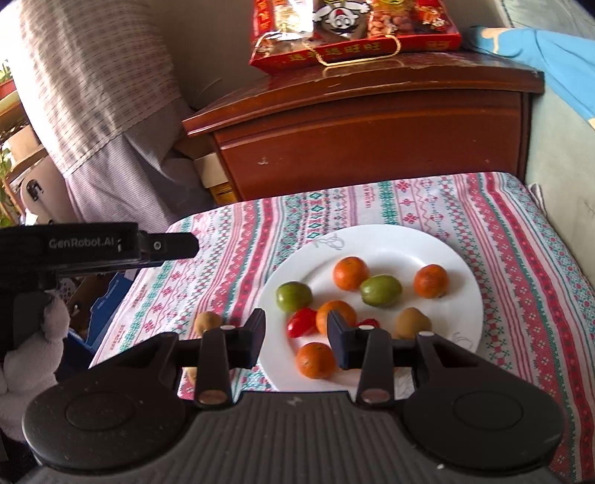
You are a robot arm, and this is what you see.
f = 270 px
Q: Estimate the true distance between point 335,241 and point 452,122.
A: 0.214 m
Q: Please tell me the depth of the white plate @ 417,242 as seen from the camera.
A: 0.265 m
Q: Compared to the brown kiwi @ 412,322, how much farther from the lens is point 371,55?
A: 0.226 m
Q: How far away does point 335,241 sit from the point where this was shot?
A: 0.303 m
Q: Give me the range from the camera to point 409,321.
A: 0.191 m
